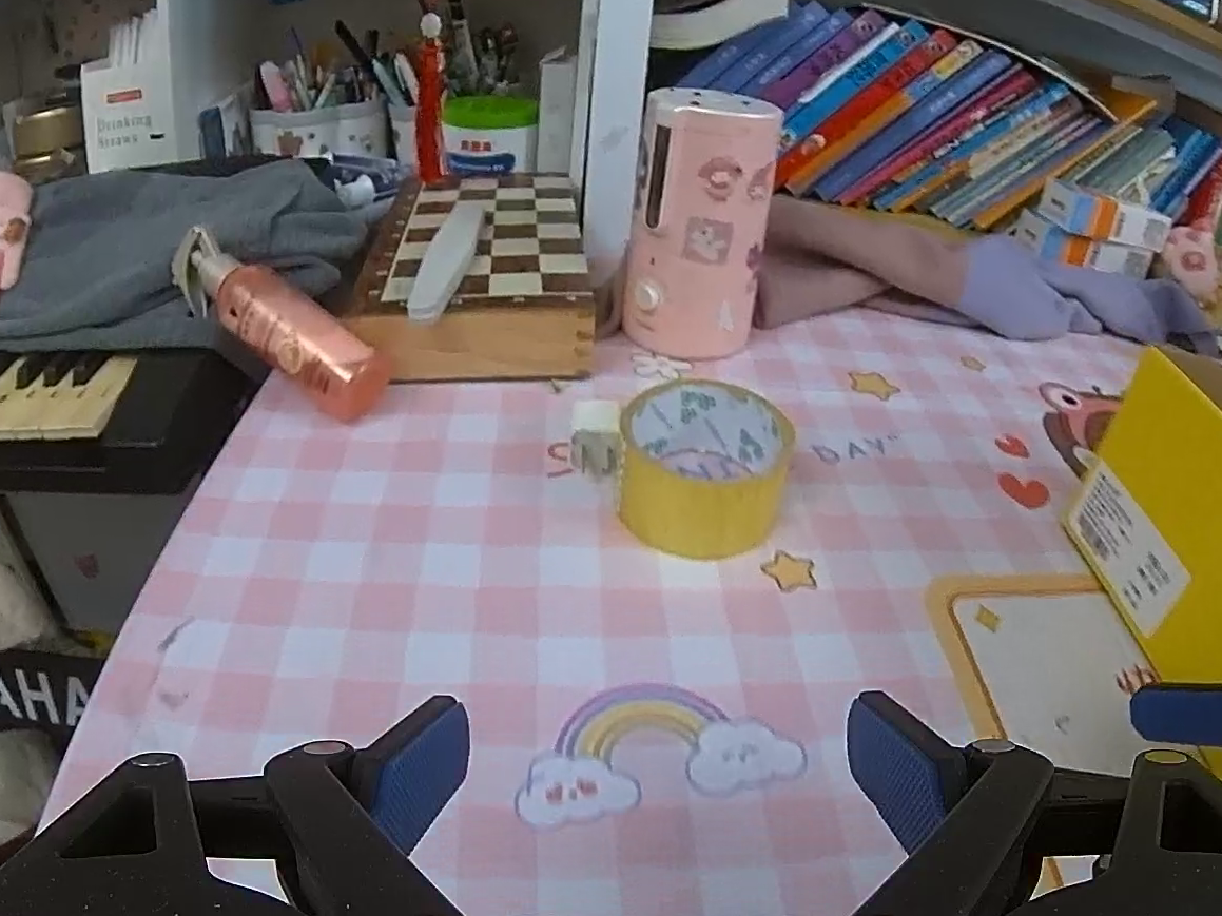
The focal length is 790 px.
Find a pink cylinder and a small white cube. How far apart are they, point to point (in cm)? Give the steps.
Pink cylinder: pixel (699, 222), depth ≈ 42.3 cm
Small white cube: pixel (594, 422), depth ≈ 37.5 cm
Offset in the image plane ≈ 13.2 cm
Depth offset = 42.3 − 37.5 = 4.8 cm
Distance = √(offset in the image plane² + depth offset²) = √(13.2² + 4.8²) = 14.0 cm
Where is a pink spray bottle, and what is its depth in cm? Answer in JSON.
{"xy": [294, 328], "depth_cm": 36.7}
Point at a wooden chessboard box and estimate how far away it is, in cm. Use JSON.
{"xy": [488, 276], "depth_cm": 44.1}
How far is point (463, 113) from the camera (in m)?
0.60
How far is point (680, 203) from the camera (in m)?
0.42
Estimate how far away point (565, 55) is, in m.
0.57
